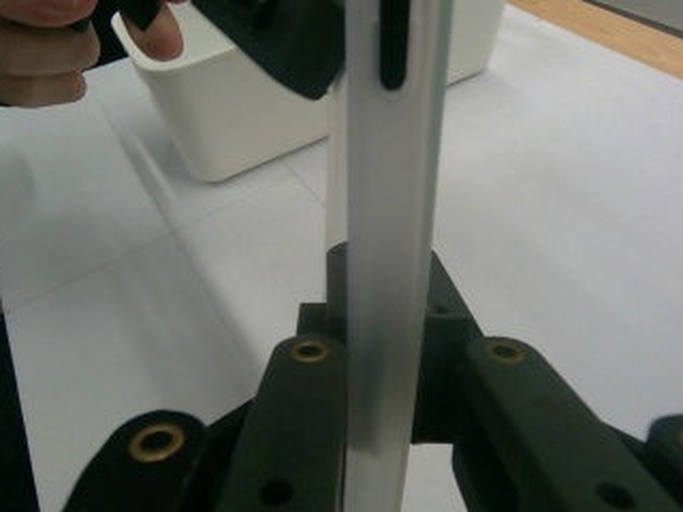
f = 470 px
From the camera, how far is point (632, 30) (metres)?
That's 0.459 metres.
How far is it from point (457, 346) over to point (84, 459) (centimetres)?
Just about 21.0 centimetres.
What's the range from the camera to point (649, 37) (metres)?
Looks like 0.449 metres.
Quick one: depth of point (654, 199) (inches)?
Roughly 11.5 inches.
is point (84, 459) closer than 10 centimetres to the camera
No
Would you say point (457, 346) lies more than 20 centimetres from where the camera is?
No
